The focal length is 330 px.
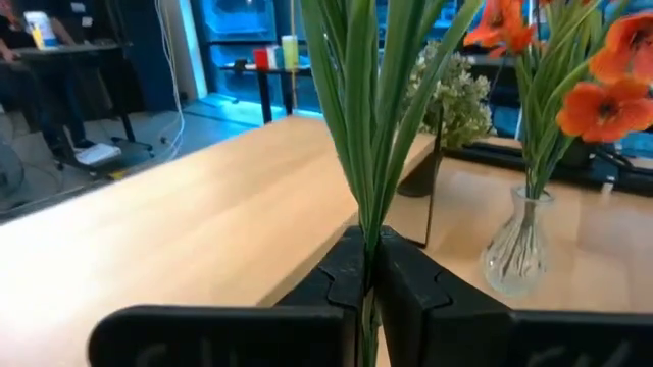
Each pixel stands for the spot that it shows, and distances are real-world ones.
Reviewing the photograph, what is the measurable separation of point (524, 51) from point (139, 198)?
300 millimetres

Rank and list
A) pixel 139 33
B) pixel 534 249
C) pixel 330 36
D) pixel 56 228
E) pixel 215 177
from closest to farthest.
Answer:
pixel 330 36 < pixel 56 228 < pixel 215 177 < pixel 534 249 < pixel 139 33

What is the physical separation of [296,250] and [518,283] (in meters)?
0.269

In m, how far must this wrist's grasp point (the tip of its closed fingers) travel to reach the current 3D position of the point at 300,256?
0.082

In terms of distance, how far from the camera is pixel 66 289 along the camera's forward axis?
0.169 meters

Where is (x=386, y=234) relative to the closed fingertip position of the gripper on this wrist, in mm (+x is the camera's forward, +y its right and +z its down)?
(-13, 7, -5)

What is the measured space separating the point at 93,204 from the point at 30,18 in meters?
3.072

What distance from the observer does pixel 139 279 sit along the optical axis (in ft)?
0.566

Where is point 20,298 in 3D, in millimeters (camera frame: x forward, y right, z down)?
(165, -156, 56)

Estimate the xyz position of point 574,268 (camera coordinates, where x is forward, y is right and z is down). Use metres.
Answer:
(0.377, 0.283, 0.094)

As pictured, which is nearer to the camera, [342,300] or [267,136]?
[342,300]

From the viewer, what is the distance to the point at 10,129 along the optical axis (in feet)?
9.451

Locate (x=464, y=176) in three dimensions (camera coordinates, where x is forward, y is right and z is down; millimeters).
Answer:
(594, 244, -18)

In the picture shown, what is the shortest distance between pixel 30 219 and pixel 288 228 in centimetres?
18.6

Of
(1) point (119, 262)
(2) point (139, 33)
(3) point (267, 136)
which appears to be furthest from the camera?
(2) point (139, 33)

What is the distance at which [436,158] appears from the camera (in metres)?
0.494

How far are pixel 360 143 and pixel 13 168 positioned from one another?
3.743 meters

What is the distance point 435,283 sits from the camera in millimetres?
67

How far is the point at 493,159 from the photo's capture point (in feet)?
2.038

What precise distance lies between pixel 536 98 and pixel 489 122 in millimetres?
220

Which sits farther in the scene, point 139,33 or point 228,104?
point 228,104

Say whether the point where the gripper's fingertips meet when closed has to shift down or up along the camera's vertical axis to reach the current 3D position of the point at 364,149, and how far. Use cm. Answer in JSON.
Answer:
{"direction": "up", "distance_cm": 2.9}

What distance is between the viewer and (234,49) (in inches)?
155.51

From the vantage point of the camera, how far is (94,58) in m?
2.741

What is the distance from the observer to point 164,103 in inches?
153.67

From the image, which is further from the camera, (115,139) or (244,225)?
(115,139)

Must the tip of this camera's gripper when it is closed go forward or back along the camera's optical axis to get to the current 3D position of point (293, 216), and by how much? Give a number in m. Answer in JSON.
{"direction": "forward", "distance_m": 0.112}
